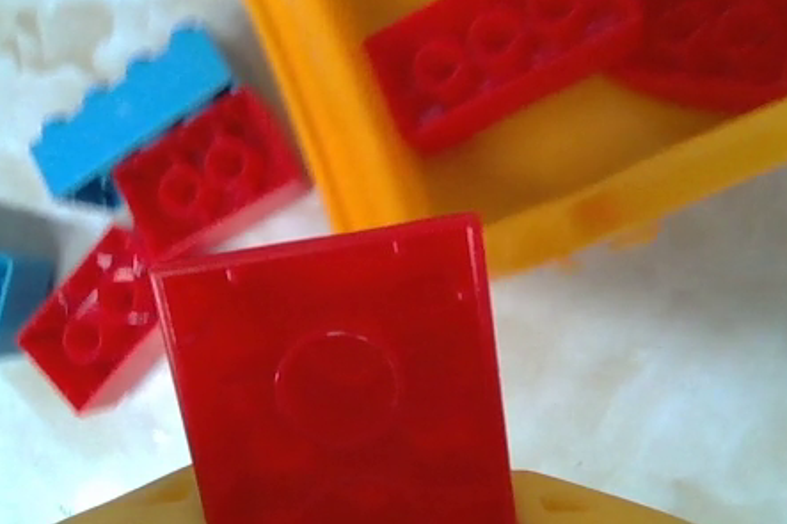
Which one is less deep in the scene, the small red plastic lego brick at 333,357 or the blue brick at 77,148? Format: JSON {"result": "small red plastic lego brick"}
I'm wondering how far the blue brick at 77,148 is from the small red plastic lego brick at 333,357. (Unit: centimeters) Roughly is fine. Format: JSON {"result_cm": 15}
